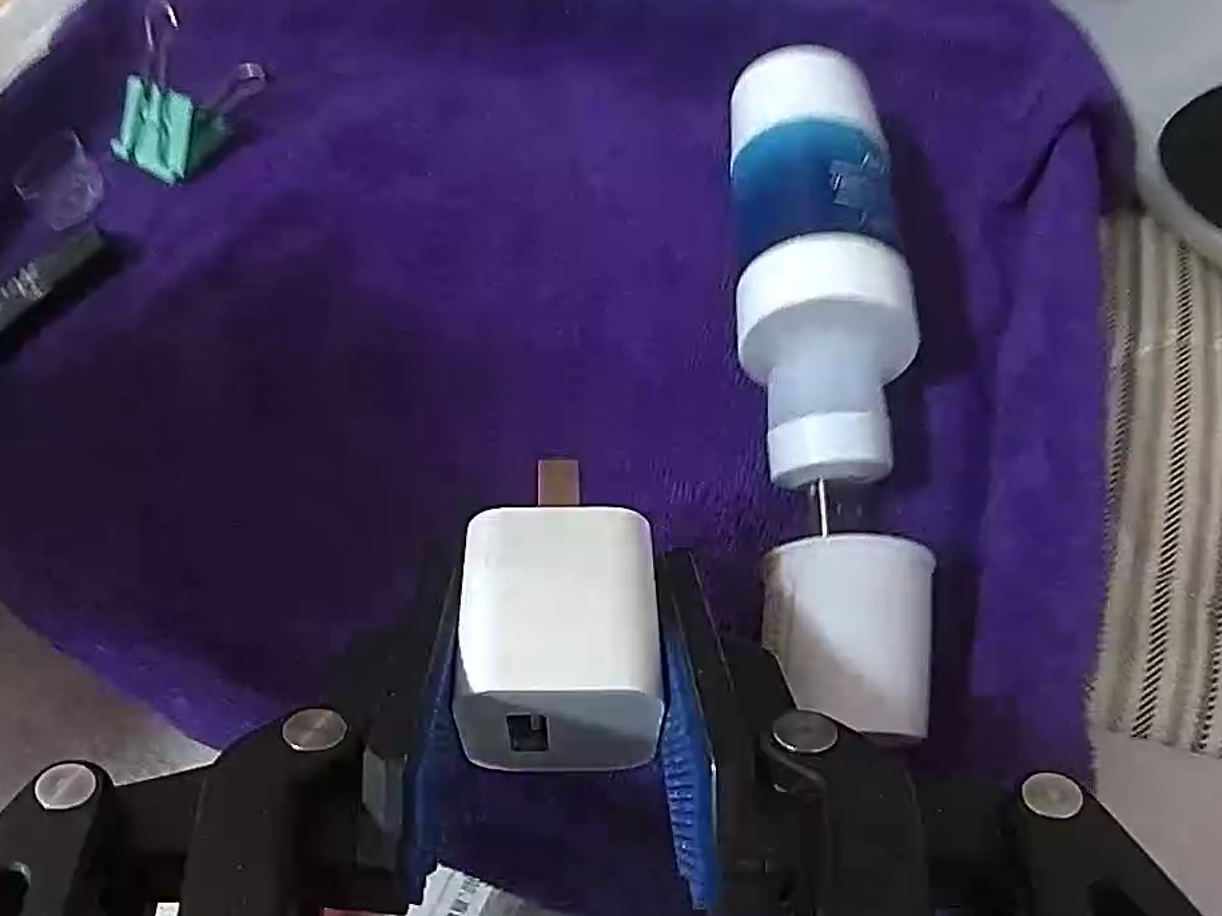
Planning a pinch grasp on the white charger at [554, 622]: how wide is it?

0.026 m

